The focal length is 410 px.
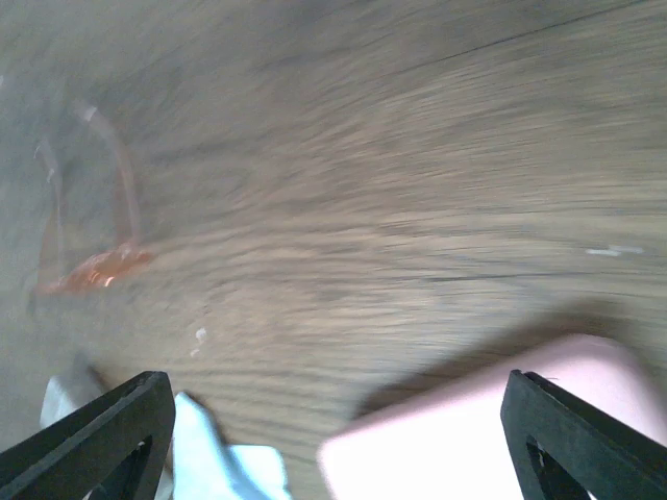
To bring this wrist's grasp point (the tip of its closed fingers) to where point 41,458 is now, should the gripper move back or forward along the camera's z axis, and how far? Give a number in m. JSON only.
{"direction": "back", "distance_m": 0.036}

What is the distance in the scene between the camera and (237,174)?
283mm

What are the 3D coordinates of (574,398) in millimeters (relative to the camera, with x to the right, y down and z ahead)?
(47, 29, 77)

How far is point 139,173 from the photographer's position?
13.38 inches

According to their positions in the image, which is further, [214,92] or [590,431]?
[214,92]

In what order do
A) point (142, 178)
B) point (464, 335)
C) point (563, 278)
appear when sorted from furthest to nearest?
point (142, 178)
point (464, 335)
point (563, 278)

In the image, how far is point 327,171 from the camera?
0.245 m

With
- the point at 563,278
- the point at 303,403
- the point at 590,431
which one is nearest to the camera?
the point at 590,431

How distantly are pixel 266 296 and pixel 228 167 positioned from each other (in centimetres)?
9.5

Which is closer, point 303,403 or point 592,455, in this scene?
point 592,455

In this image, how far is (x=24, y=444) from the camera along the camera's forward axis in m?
0.062

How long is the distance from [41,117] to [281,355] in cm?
36.5

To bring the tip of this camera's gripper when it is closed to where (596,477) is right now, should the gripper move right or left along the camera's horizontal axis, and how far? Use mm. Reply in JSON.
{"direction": "right", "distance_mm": 42}

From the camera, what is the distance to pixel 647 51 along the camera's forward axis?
0.532 ft

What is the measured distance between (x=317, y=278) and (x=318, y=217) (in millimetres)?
39

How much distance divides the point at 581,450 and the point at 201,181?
28.4 cm

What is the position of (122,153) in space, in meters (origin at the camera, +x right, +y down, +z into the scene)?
(-0.181, -0.083, 0.349)

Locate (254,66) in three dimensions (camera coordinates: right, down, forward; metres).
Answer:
(-0.050, -0.121, 0.266)

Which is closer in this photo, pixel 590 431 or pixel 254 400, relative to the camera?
pixel 590 431

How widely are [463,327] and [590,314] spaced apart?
58 millimetres

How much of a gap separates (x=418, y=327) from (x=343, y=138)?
0.117 meters

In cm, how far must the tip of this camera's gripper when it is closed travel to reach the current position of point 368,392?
16.0

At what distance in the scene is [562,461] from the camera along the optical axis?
0.079m

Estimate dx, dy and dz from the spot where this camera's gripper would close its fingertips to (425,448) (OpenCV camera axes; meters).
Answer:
(0.044, 0.061, 0.099)

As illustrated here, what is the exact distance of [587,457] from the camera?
2.73 inches

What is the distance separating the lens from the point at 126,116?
1.120 ft

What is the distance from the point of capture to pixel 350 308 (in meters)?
0.246
